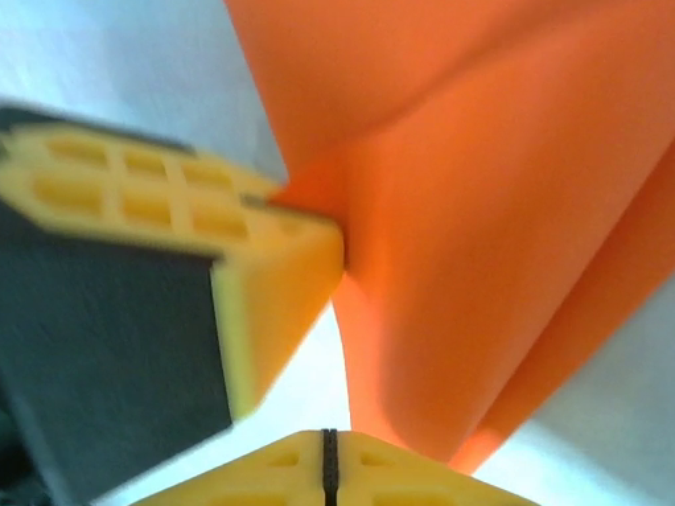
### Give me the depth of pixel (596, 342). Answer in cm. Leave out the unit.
8.2

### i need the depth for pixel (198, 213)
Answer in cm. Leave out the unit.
9.0

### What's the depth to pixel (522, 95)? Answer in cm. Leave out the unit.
7.7

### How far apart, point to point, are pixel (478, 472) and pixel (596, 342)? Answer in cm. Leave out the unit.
4.2

